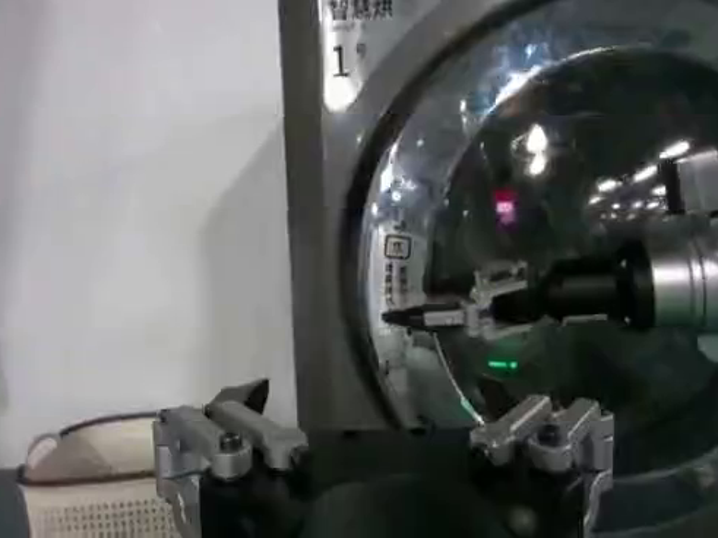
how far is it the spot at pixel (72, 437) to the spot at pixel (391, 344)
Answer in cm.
76cm
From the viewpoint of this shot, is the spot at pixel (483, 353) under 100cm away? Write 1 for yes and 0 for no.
1
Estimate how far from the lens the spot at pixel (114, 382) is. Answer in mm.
1291mm
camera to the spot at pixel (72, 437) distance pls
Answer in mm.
933mm
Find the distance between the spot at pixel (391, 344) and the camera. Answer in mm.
535mm
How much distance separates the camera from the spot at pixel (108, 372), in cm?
129cm
